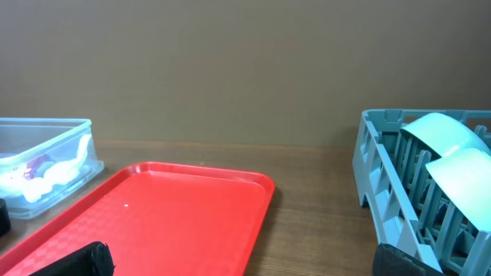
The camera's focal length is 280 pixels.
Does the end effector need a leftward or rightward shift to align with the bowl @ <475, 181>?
right
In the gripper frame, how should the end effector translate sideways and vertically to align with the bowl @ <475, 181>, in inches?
8.5 in to the right / 2.3 in down
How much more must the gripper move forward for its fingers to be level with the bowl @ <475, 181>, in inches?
5.9 in
